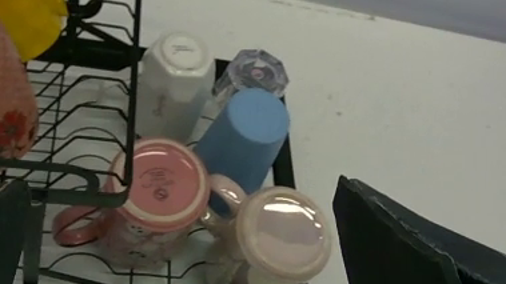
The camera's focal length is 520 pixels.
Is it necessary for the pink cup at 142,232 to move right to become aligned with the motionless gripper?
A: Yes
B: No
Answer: A
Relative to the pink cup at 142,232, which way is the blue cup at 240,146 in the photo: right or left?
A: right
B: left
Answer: A
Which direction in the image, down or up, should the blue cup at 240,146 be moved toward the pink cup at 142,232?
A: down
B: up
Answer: A
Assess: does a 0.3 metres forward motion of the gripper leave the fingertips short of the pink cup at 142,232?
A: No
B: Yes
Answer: A
